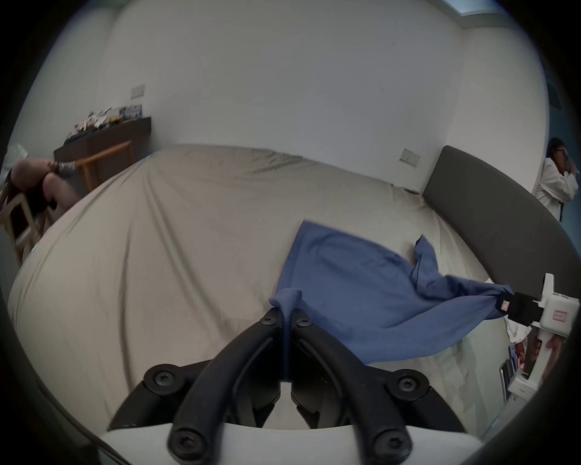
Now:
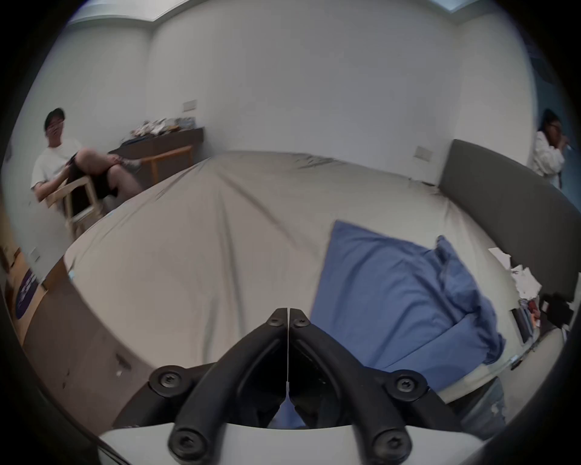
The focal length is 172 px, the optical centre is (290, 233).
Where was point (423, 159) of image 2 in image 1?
[409, 163]
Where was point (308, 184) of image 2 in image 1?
[262, 200]
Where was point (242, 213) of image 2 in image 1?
[148, 269]
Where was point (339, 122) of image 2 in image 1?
[312, 112]
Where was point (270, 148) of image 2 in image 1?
[225, 141]
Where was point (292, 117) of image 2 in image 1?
[254, 104]
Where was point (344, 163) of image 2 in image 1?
[314, 162]
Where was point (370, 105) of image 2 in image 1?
[354, 95]
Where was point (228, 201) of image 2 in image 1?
[138, 238]
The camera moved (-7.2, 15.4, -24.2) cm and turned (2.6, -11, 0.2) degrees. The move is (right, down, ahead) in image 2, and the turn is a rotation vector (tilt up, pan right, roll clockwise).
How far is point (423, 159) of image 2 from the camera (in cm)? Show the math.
In image 1: (409, 163)
Lens distortion: too large to triangulate
Depth by eye ≈ 111.5 cm
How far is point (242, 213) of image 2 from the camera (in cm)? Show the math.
In image 1: (148, 269)
Lens distortion: too large to triangulate
Depth by eye ≈ 55.7 cm
